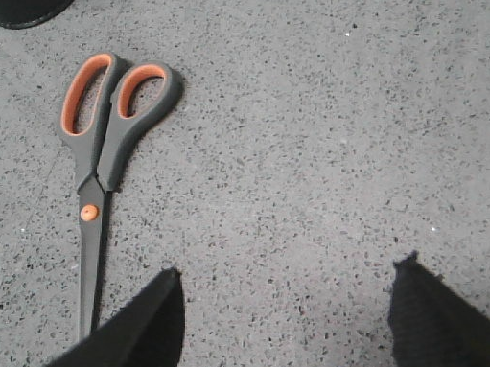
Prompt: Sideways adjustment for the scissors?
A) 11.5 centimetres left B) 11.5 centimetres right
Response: A

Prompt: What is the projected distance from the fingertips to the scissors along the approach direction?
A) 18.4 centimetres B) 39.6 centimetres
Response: A

